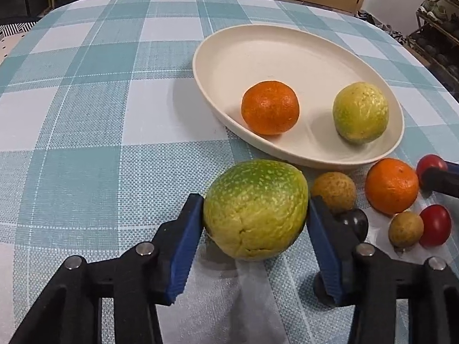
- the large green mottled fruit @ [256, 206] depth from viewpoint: 0.101 metres
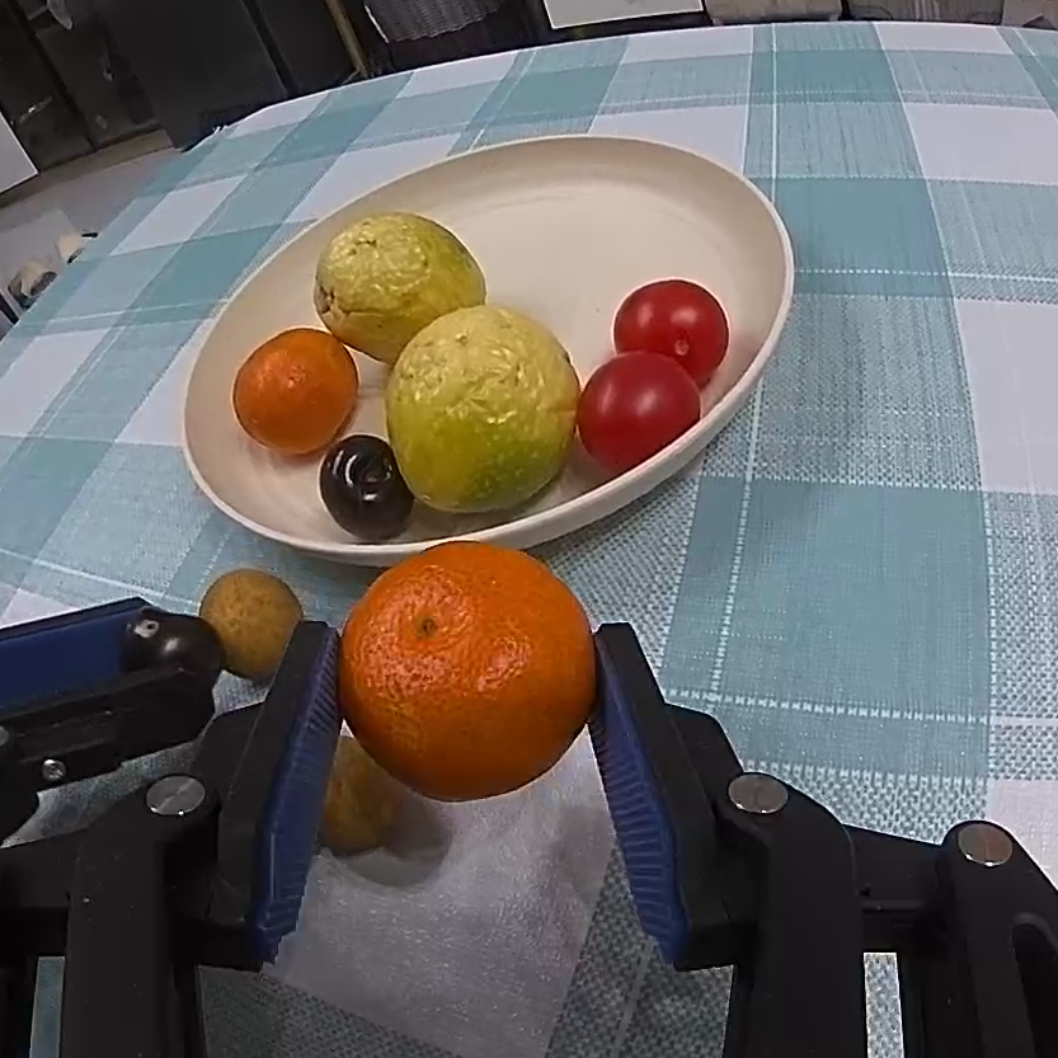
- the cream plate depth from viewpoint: 0.279 metres
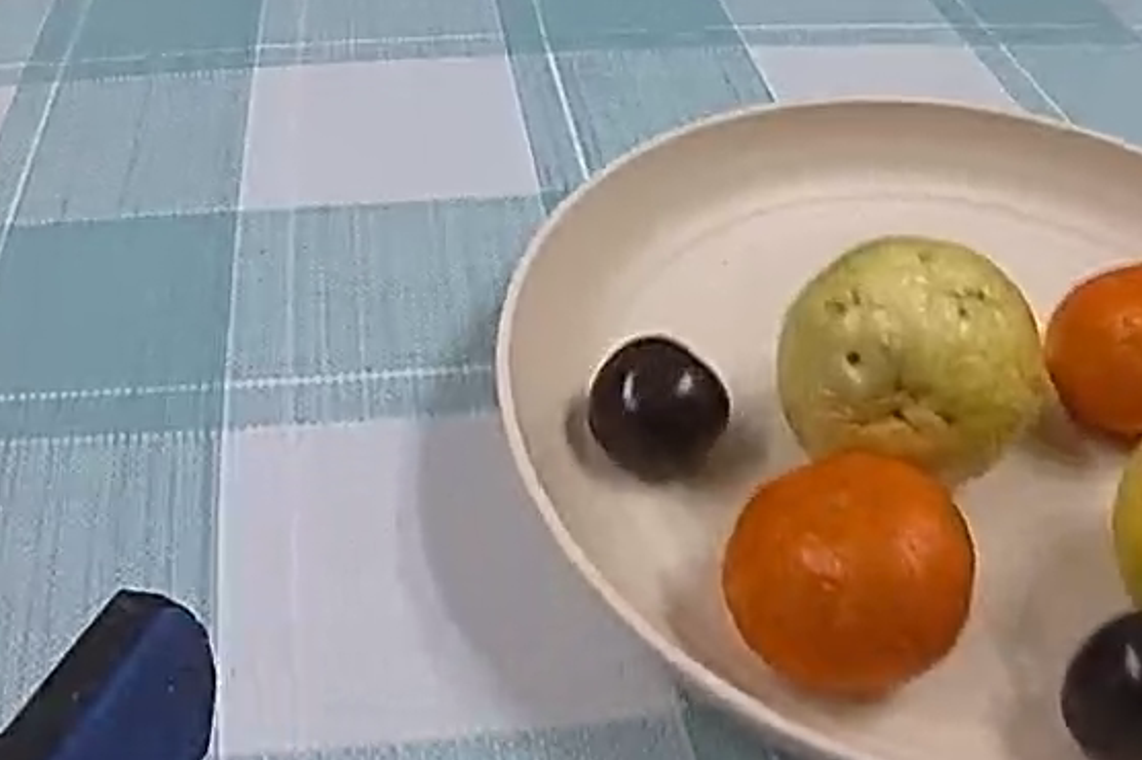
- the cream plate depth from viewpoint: 0.294 metres
